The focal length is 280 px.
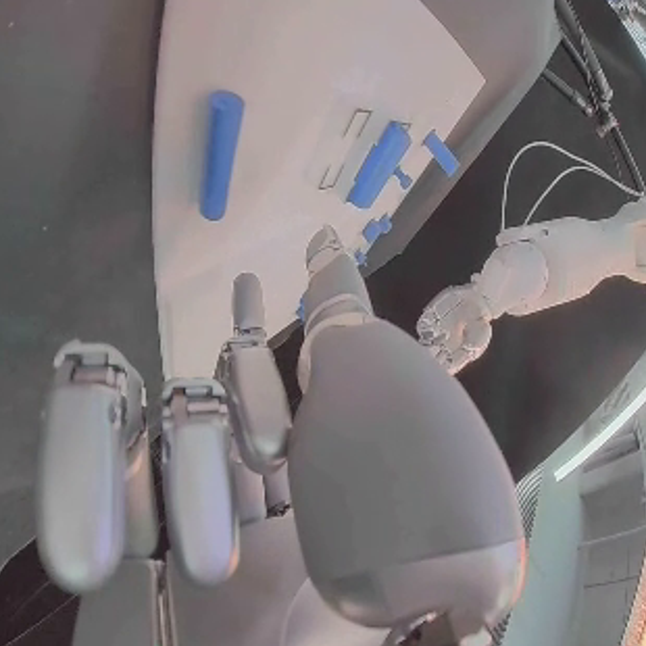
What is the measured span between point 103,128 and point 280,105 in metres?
0.083

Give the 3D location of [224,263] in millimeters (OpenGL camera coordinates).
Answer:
(-72, 35, -197)

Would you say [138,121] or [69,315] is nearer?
[138,121]

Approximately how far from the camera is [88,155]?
0.074 metres

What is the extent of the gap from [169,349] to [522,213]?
800 mm

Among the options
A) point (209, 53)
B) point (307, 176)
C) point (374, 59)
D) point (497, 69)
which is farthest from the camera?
point (497, 69)

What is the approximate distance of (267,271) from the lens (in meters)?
0.264

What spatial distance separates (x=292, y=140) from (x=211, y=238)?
0.069 m

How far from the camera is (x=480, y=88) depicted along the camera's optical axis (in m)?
0.290

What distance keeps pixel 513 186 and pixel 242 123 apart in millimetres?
746

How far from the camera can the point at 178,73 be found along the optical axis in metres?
0.078

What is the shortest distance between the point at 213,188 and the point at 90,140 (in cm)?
5.5

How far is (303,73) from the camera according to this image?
0.120 meters

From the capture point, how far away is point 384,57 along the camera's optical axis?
0.146 metres

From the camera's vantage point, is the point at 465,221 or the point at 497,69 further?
the point at 465,221

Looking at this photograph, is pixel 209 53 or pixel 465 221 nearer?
pixel 209 53

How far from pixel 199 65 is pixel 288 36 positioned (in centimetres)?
4.1

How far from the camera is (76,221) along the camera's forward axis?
0.281 ft

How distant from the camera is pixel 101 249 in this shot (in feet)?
0.346

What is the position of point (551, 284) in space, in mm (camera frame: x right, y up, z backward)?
(348, 52, -348)

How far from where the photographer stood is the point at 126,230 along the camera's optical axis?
0.367 feet

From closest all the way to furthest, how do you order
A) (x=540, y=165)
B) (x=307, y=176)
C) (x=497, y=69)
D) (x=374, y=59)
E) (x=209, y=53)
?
1. (x=209, y=53)
2. (x=374, y=59)
3. (x=307, y=176)
4. (x=497, y=69)
5. (x=540, y=165)

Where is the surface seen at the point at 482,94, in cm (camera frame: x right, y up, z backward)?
(22.5, 26.0, -31.6)
